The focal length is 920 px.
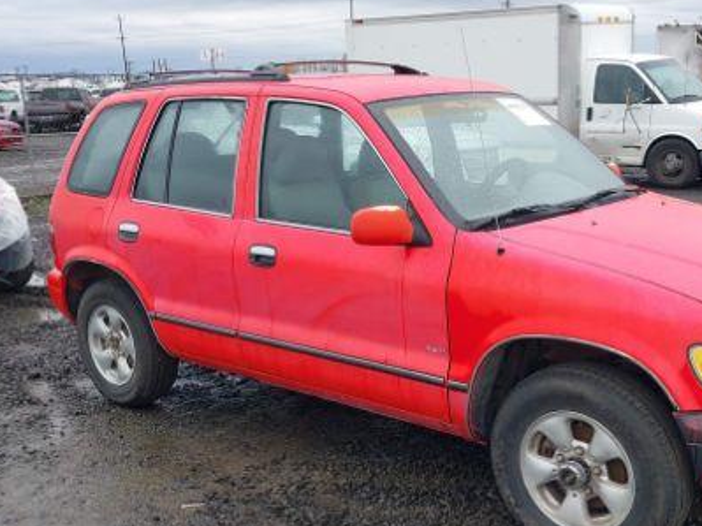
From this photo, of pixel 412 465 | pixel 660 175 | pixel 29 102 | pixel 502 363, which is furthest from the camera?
pixel 29 102

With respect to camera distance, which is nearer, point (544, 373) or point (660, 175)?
point (544, 373)

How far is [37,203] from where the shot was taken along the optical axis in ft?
46.6

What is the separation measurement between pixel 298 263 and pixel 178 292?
2.95ft

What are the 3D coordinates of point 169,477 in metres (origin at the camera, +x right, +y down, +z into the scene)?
(-0.85, 1.02, 4.41)

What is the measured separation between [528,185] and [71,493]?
251 centimetres

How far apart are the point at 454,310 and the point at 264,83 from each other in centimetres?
161

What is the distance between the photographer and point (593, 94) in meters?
14.2

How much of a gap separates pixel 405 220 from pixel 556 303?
0.68 m

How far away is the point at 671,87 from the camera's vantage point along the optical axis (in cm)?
1391

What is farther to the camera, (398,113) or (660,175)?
(660,175)

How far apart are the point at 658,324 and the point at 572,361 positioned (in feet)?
1.41

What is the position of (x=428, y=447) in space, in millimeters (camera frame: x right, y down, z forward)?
(384, 915, 4537)

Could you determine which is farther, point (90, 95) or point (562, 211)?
point (90, 95)

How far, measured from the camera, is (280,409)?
17.1 feet

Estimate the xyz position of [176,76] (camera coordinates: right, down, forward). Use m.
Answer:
(-0.96, -1.04, 5.23)

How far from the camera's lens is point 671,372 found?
3036mm

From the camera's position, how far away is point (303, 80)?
4.48 metres

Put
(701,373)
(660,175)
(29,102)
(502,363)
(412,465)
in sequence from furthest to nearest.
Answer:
(29,102) → (660,175) → (412,465) → (502,363) → (701,373)

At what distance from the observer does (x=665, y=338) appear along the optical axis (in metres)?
3.05

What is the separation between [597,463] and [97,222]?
3.04 meters

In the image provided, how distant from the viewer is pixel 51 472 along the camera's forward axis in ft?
15.0

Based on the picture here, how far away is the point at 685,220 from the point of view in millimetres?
3915
